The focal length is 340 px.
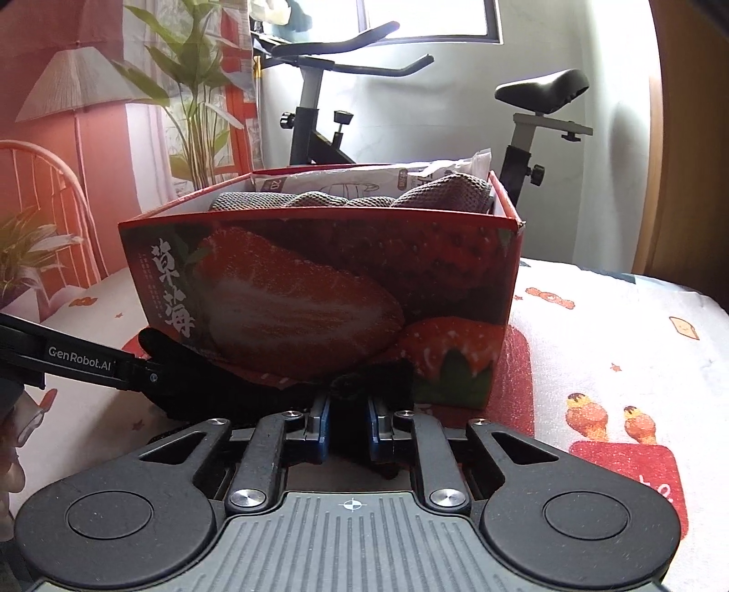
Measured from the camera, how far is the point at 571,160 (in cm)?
81.9

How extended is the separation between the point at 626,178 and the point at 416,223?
26.64 inches

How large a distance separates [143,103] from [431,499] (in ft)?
2.36

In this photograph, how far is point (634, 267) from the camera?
45.2 cm

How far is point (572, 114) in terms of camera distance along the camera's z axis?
725 millimetres

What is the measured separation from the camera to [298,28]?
1.05 meters

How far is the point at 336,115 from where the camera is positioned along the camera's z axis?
2.615 feet

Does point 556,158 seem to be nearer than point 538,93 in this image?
No

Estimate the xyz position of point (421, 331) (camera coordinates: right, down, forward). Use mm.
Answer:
(40, 8, 190)

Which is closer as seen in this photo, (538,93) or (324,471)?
(324,471)

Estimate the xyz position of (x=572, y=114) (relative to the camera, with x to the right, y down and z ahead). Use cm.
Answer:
(67.1, -61.7, 72.4)

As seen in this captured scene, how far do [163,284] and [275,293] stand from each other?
113 millimetres

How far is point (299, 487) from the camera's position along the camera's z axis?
0.17 metres

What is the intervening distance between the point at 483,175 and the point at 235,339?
0.28 meters

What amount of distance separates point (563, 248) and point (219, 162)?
1.07 meters

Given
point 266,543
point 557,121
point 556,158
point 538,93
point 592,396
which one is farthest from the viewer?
point 556,158

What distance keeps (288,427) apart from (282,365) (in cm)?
14.3

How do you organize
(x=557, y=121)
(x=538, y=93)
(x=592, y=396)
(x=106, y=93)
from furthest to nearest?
(x=557, y=121), (x=538, y=93), (x=106, y=93), (x=592, y=396)

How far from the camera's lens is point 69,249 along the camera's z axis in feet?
1.34

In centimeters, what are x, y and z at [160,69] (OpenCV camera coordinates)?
(-37.6, -49.1, 45.6)

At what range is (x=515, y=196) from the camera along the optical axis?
72.4 cm

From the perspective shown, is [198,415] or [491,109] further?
[491,109]

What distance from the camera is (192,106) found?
0.56 m
